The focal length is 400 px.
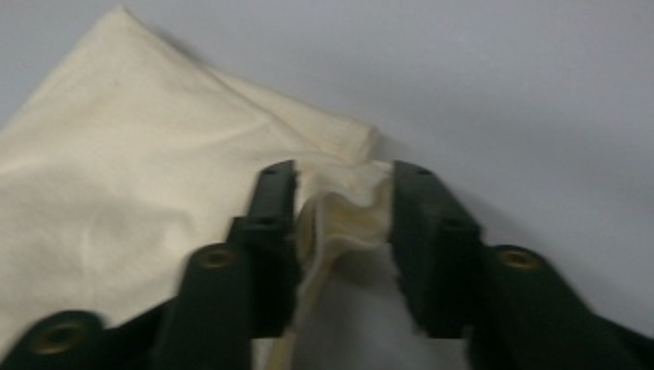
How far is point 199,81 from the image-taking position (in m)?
0.130

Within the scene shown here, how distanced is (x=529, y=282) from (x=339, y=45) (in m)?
0.114

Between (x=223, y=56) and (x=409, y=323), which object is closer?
(x=409, y=323)

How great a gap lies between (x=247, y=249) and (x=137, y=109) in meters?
0.083

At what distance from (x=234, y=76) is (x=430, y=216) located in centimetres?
10.5

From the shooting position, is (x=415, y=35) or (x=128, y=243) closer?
(x=128, y=243)

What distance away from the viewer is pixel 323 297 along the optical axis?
0.326 ft

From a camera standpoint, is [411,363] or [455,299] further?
[411,363]

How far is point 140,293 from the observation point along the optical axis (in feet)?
0.331

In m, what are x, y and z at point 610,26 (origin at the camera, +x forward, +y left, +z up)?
(0.145, -0.100, 0.056)

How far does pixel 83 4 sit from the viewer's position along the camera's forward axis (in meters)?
0.178

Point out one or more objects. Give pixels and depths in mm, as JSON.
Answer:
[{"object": "cloth", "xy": [98, 194], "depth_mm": 119}]

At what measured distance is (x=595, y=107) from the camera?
0.438 ft

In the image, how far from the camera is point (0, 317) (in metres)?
0.099

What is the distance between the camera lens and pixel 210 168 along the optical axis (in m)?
0.114

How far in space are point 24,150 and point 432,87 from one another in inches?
5.64

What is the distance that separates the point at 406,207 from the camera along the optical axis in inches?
3.27

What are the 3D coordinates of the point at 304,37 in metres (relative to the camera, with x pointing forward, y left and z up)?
(0.155, 0.009, 0.058)
